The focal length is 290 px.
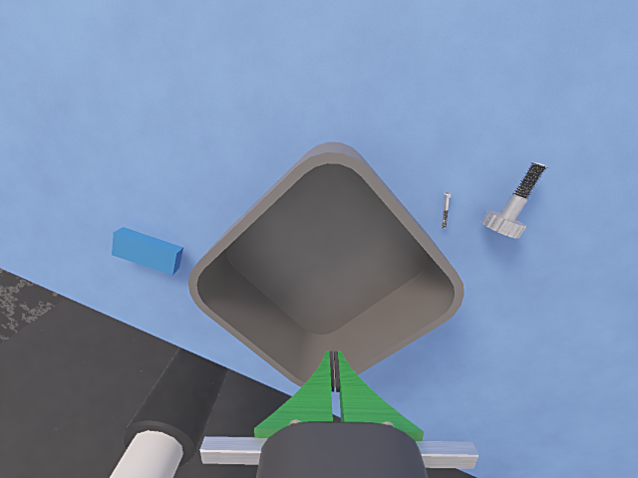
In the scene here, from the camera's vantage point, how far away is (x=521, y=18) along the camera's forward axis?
187 millimetres

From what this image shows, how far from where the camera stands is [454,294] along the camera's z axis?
0.657 feet

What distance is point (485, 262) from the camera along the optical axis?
257 millimetres

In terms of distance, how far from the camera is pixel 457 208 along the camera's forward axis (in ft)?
0.784

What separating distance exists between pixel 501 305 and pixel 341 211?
17.8 cm

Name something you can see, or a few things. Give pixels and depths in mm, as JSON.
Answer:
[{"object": "block", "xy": [147, 250], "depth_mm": 255}, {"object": "bolt", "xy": [446, 208], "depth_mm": 234}, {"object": "bin", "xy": [326, 270], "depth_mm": 265}]

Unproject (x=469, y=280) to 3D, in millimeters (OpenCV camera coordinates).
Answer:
(136, 38, 265)

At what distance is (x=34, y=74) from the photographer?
0.214 m

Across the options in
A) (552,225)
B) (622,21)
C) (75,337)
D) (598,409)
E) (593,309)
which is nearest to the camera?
(622,21)

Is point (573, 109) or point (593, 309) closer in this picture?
point (573, 109)

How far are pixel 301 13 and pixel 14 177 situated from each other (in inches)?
10.68

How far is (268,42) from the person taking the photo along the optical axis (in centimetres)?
19.9

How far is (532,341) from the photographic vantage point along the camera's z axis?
0.289 meters

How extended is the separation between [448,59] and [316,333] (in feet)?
0.835

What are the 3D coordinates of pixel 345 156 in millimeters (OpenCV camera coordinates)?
(15, -47, 166)

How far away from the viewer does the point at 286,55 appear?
201 mm

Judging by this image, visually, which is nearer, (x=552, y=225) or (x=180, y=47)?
(x=180, y=47)

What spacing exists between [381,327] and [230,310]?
0.409 feet
